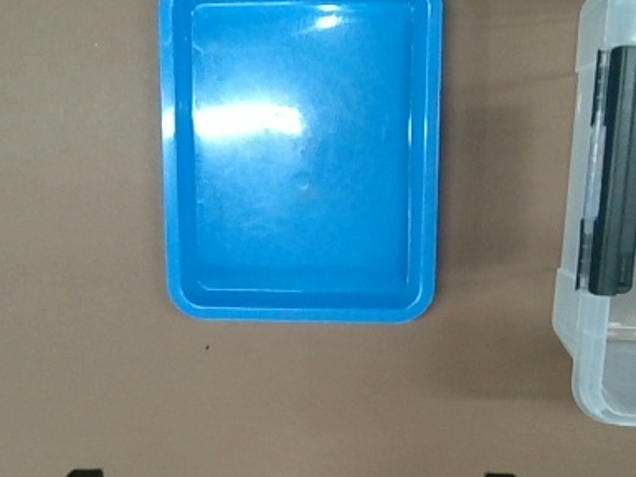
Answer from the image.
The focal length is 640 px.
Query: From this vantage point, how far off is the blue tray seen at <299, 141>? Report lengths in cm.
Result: 63.9
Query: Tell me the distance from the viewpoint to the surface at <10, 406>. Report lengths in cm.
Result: 69.7
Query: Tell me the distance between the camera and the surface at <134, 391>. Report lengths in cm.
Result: 68.4
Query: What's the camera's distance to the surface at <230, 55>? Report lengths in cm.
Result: 63.4
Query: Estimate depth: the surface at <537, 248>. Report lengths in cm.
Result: 63.3
